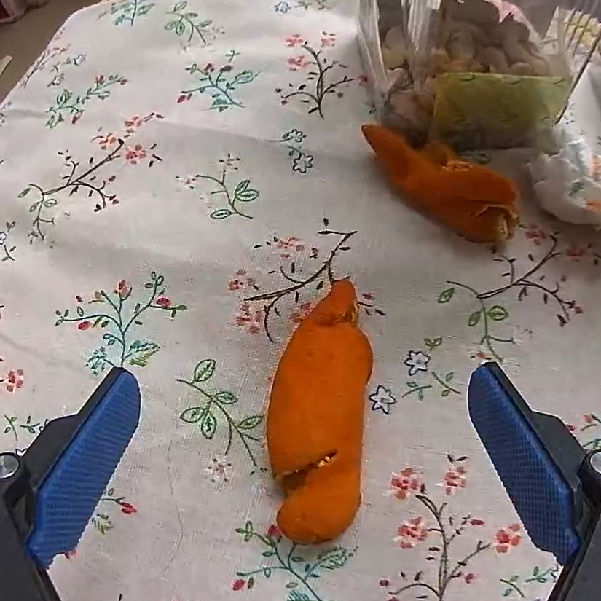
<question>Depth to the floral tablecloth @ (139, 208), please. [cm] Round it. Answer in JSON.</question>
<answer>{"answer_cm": 19}</answer>
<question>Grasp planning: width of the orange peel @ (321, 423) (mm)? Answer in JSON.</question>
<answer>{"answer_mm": 31}</answer>
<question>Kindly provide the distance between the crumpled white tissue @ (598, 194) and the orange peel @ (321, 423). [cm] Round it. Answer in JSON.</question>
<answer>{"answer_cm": 13}</answer>
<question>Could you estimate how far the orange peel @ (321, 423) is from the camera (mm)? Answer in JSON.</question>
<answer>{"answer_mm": 128}</answer>
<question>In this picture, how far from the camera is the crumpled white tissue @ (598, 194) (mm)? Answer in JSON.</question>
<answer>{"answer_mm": 142}</answer>
